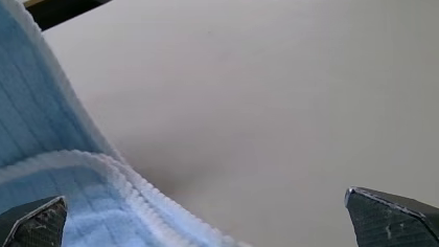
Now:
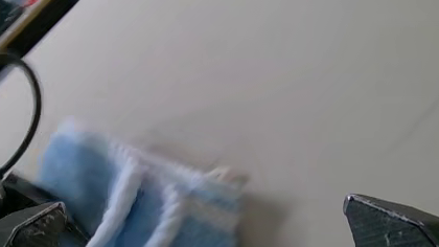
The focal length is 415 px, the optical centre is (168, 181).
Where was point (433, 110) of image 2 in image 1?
out of view
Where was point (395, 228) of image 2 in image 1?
on the gripper
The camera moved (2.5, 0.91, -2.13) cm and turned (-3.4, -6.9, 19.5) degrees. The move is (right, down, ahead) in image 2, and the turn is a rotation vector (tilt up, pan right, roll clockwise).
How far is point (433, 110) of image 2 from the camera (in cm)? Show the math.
In image 1: out of view, so can't triangulate
Depth by eye ~ 16.8 cm
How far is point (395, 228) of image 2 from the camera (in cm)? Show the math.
In image 1: it moves with the camera, so can't triangulate
Depth by eye ~ 7.8 cm
